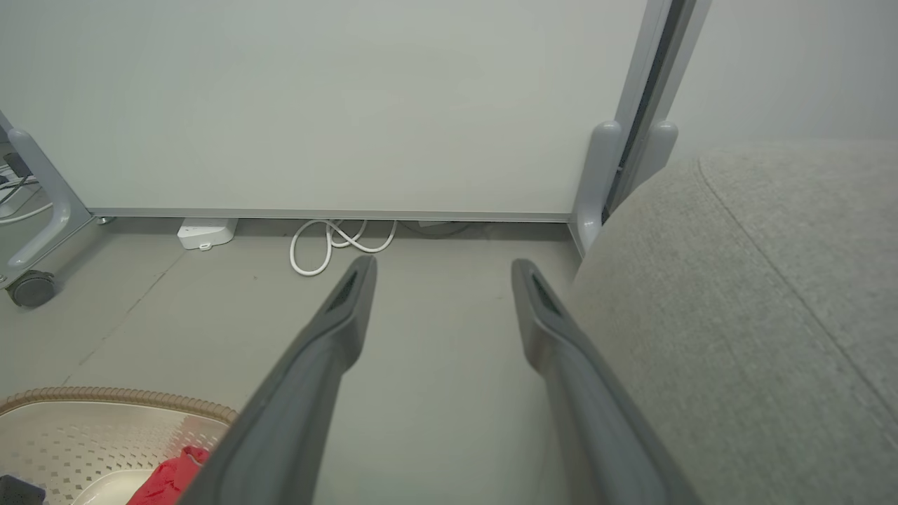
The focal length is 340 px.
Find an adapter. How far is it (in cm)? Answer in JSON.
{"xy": [205, 233], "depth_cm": 65.7}
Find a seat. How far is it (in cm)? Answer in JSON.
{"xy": [758, 301], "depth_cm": 13.7}
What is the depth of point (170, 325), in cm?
53.2
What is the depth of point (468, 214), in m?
0.60
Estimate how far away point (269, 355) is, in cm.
49.1
